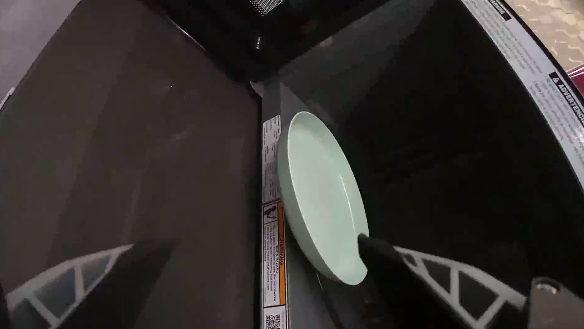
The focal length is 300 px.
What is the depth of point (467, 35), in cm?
27.7
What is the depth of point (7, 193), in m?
0.156
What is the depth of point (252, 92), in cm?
42.3
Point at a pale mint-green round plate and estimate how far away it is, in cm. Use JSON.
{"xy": [323, 206], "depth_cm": 33.7}
